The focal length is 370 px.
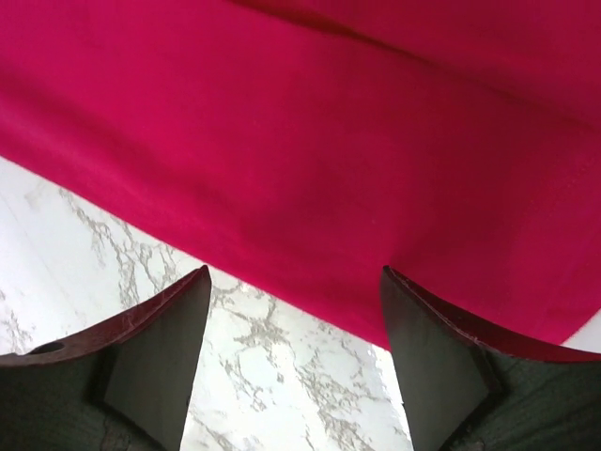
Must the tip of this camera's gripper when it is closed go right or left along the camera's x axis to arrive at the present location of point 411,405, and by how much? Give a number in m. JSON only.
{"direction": "right", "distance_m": 0.036}

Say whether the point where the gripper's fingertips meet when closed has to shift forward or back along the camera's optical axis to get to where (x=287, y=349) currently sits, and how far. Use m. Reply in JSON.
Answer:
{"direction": "forward", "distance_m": 0.050}

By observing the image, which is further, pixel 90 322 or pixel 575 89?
pixel 90 322

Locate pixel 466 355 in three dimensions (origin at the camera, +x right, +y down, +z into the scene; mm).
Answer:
(34, 26, 74)

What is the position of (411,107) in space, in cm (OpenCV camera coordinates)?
(3.9, -4.1, 12.6)

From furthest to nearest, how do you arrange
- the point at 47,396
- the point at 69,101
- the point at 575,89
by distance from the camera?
the point at 69,101 → the point at 575,89 → the point at 47,396

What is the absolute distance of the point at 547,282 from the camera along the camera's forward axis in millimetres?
134

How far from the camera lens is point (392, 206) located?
0.143 meters

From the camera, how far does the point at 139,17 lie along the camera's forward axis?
5.74 inches

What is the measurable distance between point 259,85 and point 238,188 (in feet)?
0.148

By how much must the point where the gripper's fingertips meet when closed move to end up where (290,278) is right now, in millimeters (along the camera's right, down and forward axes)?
(-2, 4, 25)

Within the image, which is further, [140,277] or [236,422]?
[236,422]

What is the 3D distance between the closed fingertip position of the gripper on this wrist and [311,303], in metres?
0.033

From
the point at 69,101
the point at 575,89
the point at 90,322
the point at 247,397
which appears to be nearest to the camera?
the point at 575,89

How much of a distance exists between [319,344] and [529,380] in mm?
143

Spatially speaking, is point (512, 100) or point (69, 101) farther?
point (69, 101)

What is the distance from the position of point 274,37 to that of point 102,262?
0.171 m

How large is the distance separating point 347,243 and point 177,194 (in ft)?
0.277

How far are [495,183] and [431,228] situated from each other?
2.8 centimetres

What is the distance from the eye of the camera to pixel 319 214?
156mm

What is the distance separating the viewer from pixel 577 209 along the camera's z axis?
0.395ft

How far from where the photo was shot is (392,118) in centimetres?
13.0

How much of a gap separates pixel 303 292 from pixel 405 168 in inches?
2.98

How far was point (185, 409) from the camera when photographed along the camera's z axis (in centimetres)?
11.7

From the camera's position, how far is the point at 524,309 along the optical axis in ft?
0.462

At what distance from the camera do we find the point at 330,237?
0.158 meters

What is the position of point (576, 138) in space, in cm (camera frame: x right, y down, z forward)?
(8.7, -2.7, 11.3)
